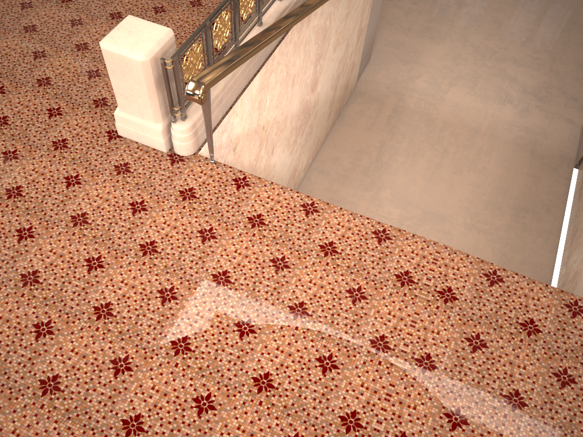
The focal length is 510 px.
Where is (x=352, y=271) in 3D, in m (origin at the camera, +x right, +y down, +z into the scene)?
(0.42, 0.37, 3.48)

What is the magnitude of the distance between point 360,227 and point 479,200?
483cm

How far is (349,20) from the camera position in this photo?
722 centimetres

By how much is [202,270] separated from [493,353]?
78.0 inches

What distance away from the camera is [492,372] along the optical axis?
308 cm

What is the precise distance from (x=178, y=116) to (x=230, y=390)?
2119 mm

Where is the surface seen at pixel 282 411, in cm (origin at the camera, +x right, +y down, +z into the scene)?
(-5, 113, 286)

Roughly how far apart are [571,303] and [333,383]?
1.76 meters

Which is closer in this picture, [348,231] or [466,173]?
[348,231]

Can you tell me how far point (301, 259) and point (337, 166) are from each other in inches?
190

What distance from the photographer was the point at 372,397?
116 inches

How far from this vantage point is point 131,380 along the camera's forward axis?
9.60ft

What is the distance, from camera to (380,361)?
309cm

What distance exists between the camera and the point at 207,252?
3506mm

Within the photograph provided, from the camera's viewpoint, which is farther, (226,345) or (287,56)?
(287,56)

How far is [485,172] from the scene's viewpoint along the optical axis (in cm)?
826

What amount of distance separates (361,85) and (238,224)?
6420 mm

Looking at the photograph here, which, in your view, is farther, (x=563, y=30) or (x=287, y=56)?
(x=563, y=30)

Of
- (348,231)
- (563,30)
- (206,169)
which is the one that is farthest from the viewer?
(563,30)

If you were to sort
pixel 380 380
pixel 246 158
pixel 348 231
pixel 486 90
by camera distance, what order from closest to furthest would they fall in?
pixel 380 380
pixel 348 231
pixel 246 158
pixel 486 90

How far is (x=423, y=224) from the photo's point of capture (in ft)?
24.8

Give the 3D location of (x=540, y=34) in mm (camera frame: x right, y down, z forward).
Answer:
(4988, -3659, 10627)

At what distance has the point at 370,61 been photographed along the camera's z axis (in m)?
9.81
